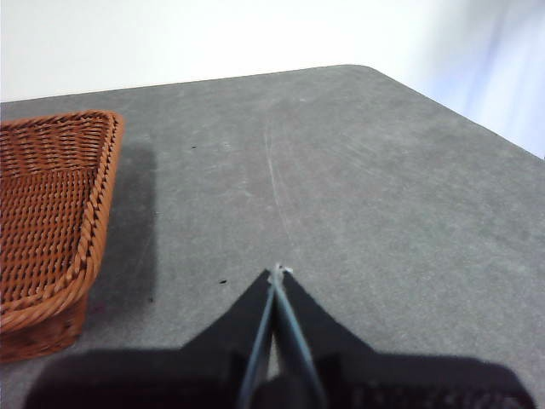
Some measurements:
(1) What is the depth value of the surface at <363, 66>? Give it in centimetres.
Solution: 78.7cm
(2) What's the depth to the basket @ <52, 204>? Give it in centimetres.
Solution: 36.2cm
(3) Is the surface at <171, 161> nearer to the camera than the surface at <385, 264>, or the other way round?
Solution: the surface at <385, 264>
